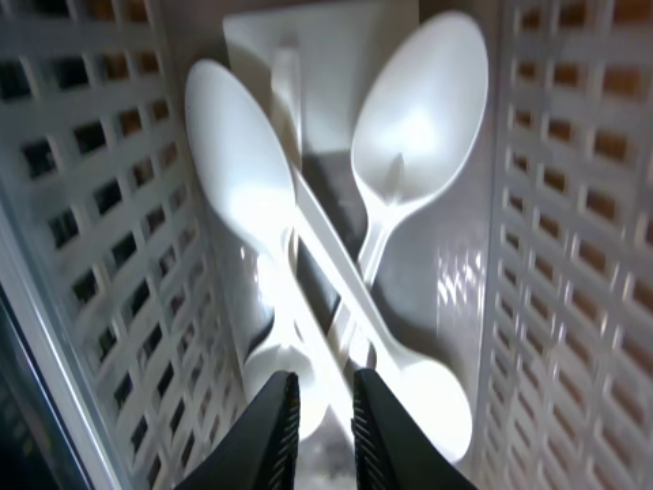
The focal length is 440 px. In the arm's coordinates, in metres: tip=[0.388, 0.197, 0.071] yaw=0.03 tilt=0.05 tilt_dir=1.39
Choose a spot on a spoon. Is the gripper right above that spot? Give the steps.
Spoon: pixel (421, 116)
Going straight down, the gripper lands at: (317, 267)
Error right in the picture ≈ 0.033 m
Error up in the picture ≈ 0.053 m
Picture right, in the arm's axes = (cos(yaw), sin(yaw)) = (cos(0.03), sin(0.03)) = (1.000, 0.030)
Picture up, in the arm's axes = (-sin(yaw), cos(yaw)) = (-0.030, 1.000)
Move = error right · picture right + error up · picture up = 0.033 · (1.000, 0.030) + 0.053 · (-0.030, 1.000) = (0.031, 0.054) m
Target = tip + move = (0.388, 0.197) + (0.031, 0.054) = (0.419, 0.251) m
Distance to move = √(0.031² + 0.054²) = 0.062 m
Lined up (within 0.02 m)? 0.062 ≥ 0.02, so no
